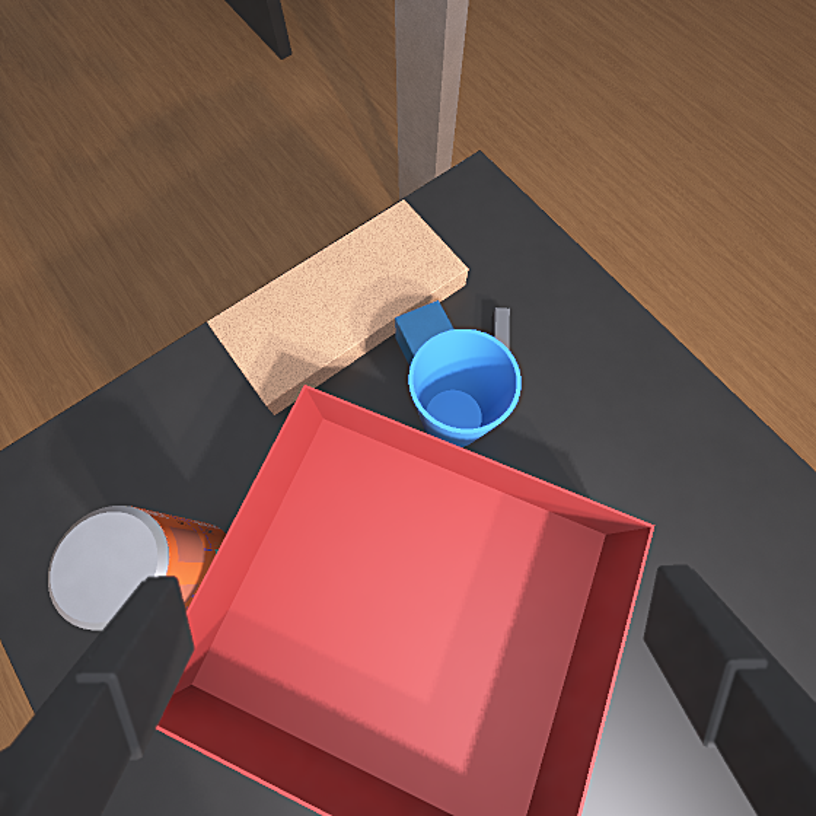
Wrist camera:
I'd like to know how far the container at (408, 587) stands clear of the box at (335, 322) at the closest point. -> About 2.6 cm.
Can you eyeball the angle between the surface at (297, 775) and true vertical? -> About 0°.
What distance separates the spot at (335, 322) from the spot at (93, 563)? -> About 24.5 cm.
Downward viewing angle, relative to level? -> About 72°.
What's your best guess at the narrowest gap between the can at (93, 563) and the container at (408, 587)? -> About 0.5 cm.
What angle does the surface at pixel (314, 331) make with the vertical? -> About 90°.
